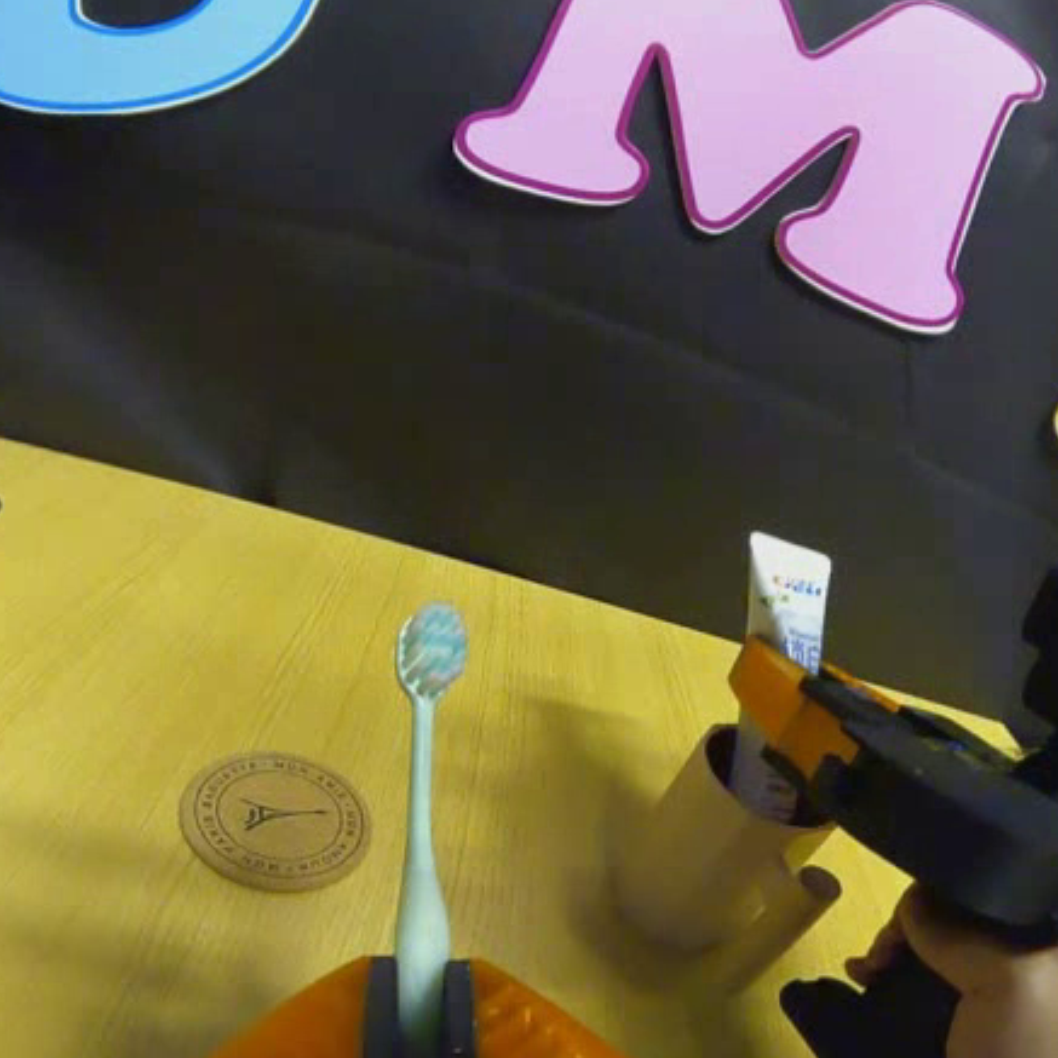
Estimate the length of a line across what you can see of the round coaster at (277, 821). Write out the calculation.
Actual span ≈ 9.3 cm
Edges: (175, 814), (373, 828)
Apparent span = √((373 - 175)² + (828 - 814)²) = 198 px
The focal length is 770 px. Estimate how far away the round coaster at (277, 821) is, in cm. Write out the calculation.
Distance from the camera = focal length × actual span / apparent span = 770 × 9.3 / 198 = 36.2 cm
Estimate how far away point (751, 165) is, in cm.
37.9
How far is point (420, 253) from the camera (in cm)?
44.6
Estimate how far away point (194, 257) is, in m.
0.452
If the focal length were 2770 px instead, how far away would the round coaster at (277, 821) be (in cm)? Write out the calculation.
Distance from the camera = focal length × actual span / apparent span = 2770 × 9.3 / 198 = 130.1 cm
